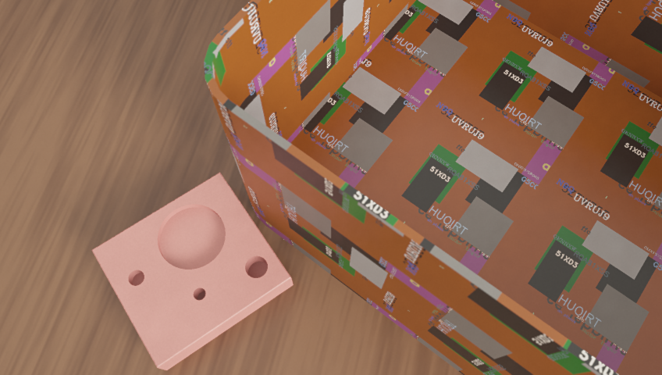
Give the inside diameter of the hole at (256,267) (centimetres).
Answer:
Roughly 1.1 cm.
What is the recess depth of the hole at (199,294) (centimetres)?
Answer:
Roughly 0.9 cm.
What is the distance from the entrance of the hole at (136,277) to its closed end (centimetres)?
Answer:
Roughly 0.6 cm.
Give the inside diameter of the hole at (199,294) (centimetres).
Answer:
Roughly 0.6 cm.
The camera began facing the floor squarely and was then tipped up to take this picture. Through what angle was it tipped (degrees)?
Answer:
Roughly 22°.
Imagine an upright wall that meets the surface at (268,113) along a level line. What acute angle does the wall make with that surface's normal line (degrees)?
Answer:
Roughly 90°.
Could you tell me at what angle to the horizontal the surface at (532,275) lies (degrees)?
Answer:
Roughly 0°.
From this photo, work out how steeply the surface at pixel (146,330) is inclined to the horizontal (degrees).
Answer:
Roughly 0°.
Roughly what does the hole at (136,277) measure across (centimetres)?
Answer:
Roughly 0.8 cm.
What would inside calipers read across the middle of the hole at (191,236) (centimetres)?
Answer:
Roughly 3.4 cm.
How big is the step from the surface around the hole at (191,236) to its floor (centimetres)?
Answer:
Roughly 0.4 cm.
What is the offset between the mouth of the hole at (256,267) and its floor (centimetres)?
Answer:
Roughly 1.1 cm.
